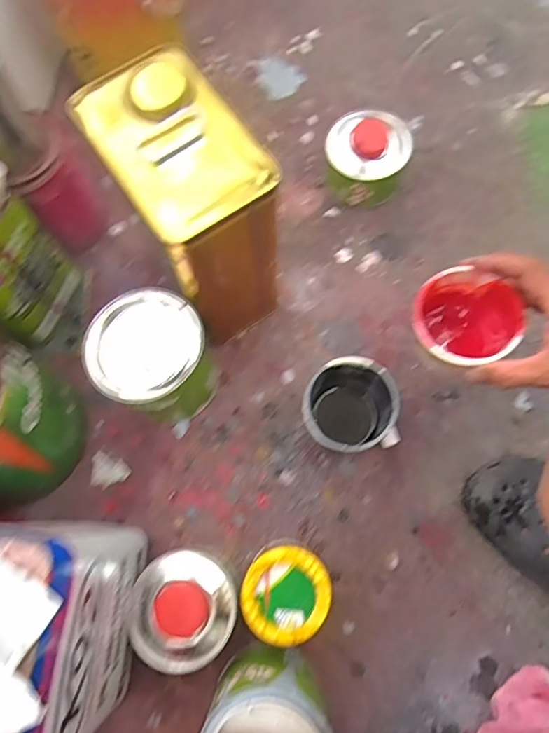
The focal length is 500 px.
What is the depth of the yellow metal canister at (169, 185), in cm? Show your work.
Endpoints: (121, 66), (274, 309)
Real size ≈ 29.7 cm
Size in the image = sqrt((274 - 121)^2 + (309 - 66)^2) = 287 px
Depth = focal length * real size / size in the image = 500 * 29.7 / 287 = 51.7 cm
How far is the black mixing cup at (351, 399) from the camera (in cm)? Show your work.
Endpoints: (301, 404), (400, 404)
Real size ≈ 10.7 cm
Size in the image = 400 - 301 = 99 px
Depth = focal length * real size / size in the image = 500 * 10.7 / 99 = 54.0 cm
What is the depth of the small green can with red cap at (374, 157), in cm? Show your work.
Endpoints: (368, 109), (368, 206)
Real size ≈ 12.4 cm
Size in the image = 206 - 109 = 97 px
Depth = focal length * real size / size in the image = 500 * 12.4 / 97 = 63.9 cm
